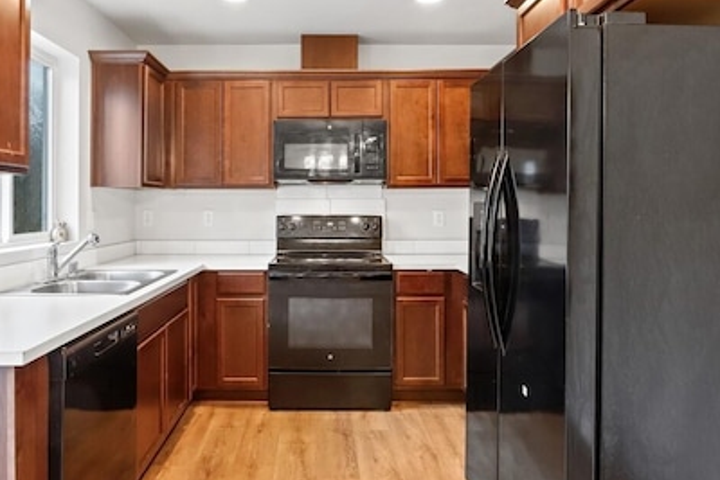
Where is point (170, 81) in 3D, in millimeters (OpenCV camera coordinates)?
(-1277, -1064, 3907)

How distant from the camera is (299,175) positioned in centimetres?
393

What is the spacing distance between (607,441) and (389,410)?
226cm

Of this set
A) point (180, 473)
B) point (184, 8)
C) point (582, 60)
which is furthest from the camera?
point (184, 8)

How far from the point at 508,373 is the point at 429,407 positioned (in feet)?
6.23

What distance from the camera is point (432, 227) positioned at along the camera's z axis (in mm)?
4387

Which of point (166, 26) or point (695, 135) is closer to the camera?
point (695, 135)

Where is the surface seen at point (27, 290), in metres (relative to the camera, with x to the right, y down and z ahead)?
(-1.42, 0.21, 2.49)

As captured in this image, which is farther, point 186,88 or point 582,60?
point 186,88

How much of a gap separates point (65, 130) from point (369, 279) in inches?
77.0

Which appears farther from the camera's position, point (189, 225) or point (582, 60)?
point (189, 225)

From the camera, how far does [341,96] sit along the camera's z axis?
3.98 meters

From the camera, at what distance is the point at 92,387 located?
6.13 ft

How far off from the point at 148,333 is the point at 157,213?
5.99ft

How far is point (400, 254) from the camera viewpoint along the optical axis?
434 cm

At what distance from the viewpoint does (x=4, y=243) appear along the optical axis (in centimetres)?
269

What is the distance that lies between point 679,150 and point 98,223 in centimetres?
310

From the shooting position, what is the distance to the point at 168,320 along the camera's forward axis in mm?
2951

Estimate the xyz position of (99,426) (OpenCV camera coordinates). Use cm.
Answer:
(-85, 61, 194)

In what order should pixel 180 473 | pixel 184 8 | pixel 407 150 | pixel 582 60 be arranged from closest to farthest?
pixel 582 60
pixel 180 473
pixel 184 8
pixel 407 150

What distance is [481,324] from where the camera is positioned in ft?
7.66

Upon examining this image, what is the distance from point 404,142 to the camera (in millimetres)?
4033

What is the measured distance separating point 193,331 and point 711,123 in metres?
2.88
